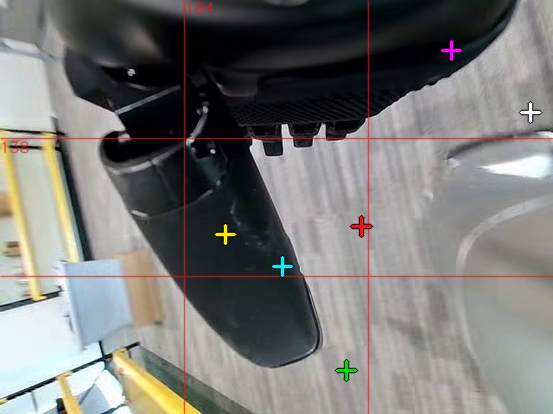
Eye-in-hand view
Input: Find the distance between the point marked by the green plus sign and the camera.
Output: 0.832 metres.
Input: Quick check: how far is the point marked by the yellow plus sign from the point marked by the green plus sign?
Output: 0.939 metres.
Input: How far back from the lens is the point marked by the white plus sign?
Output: 0.464 metres.
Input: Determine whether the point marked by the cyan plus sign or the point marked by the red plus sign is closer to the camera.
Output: The point marked by the cyan plus sign.
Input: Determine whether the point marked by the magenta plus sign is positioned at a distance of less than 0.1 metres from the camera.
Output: Yes.
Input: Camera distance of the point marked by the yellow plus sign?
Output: 0.069 metres.
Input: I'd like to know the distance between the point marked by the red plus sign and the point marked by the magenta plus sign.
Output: 0.714 metres.
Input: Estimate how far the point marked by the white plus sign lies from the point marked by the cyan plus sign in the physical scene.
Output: 0.629 metres.
